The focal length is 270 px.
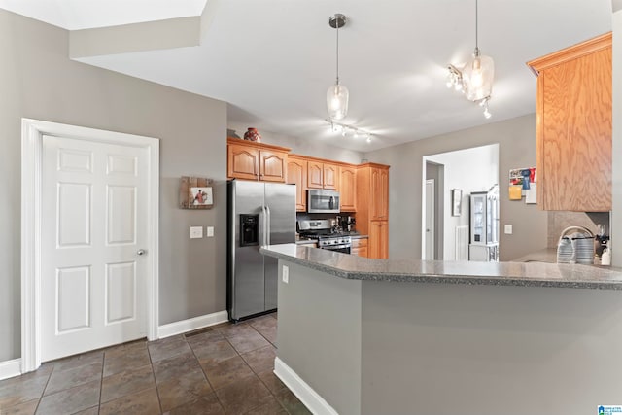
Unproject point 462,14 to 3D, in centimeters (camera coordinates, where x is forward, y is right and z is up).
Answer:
(182, 101, 129)

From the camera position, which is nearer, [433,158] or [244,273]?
[244,273]

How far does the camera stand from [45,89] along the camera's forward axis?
2.33 metres

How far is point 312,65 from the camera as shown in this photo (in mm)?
2506

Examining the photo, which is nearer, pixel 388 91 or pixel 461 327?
pixel 461 327

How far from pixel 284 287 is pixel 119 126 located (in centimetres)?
224

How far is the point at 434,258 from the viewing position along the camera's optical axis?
583cm

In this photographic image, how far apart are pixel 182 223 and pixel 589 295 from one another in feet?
10.5

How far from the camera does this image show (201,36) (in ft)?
7.27

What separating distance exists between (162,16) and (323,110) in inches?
76.9

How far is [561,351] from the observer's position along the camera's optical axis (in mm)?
1234

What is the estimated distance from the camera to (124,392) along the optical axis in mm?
2012

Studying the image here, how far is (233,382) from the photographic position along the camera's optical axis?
7.00 ft

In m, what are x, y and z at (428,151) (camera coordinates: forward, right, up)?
(4.83, 2.07, 1.00)

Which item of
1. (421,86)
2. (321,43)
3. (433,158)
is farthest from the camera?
(433,158)

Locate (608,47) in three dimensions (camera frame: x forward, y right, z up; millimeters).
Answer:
(1501, 1637, 881)

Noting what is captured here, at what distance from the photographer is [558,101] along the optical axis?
1.70 metres

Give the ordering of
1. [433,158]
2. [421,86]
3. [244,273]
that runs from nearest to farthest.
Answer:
[421,86], [244,273], [433,158]

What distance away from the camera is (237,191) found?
10.8 feet

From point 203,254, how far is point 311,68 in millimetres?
2308

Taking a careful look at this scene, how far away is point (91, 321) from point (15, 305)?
575mm

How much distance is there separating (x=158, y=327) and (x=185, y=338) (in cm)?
30

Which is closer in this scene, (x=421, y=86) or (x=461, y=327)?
(x=461, y=327)
